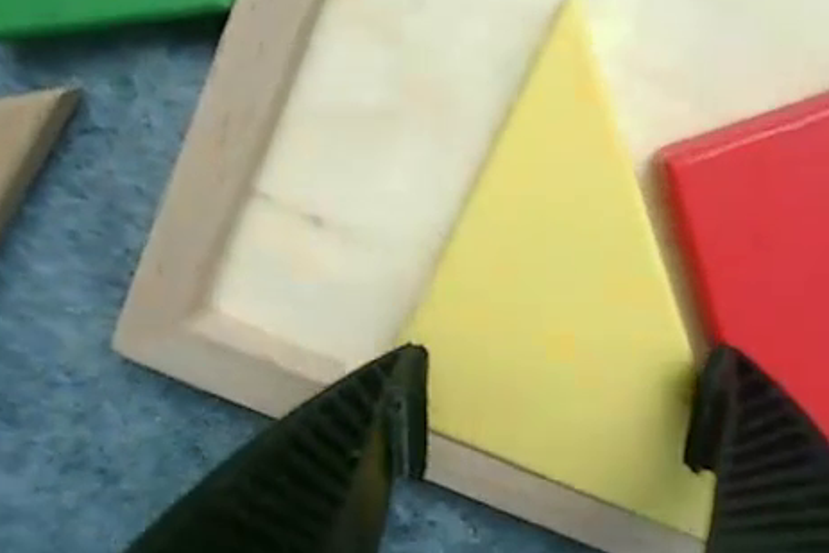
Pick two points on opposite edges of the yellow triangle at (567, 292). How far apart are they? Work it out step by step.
Physical size ≈ 3.9 cm
Edge pixels: (419, 341), (662, 262)
Size in the image = √((662 - 419)² + (341 - 262)²) = 256 px
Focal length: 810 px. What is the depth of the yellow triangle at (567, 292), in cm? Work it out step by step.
Depth = focal length · physical size / size in the image = 810 · 3.9 / 256 = 12.3 cm
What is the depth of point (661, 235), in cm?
12.2
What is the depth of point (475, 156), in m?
0.119
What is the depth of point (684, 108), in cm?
11.6
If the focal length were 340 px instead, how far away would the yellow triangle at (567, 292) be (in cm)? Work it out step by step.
Depth = focal length · physical size / size in the image = 340 · 3.9 / 256 = 5.2 cm
